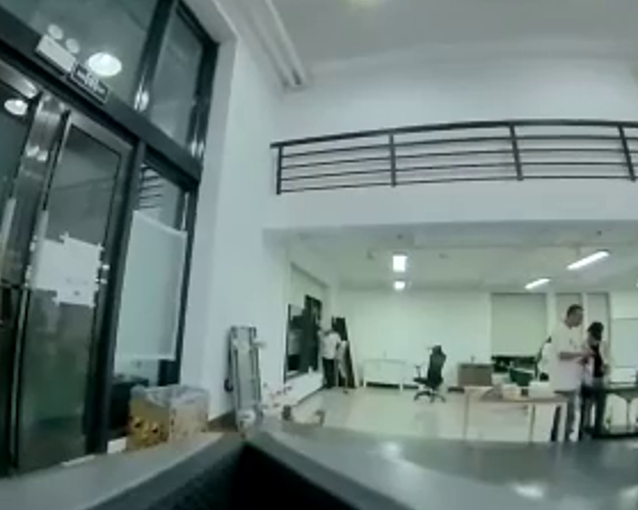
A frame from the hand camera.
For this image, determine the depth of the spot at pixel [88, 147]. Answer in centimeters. 207.6 cm.
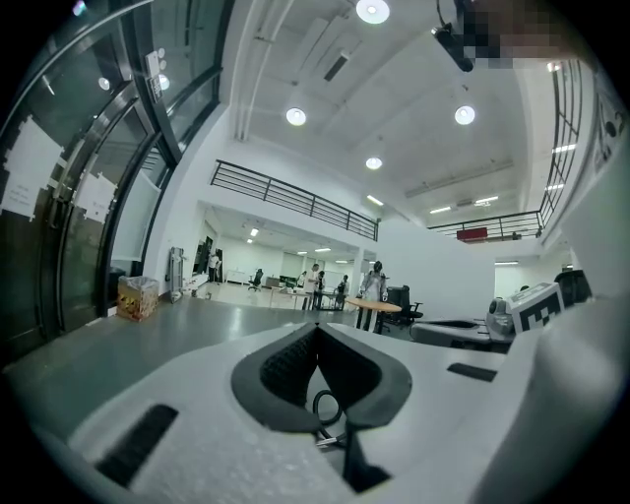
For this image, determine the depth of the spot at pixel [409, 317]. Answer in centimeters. 344.6 cm.
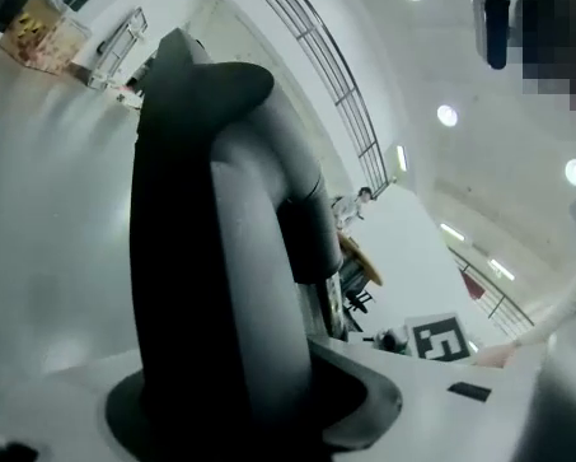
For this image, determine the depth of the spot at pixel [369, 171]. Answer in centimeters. 547.3 cm.
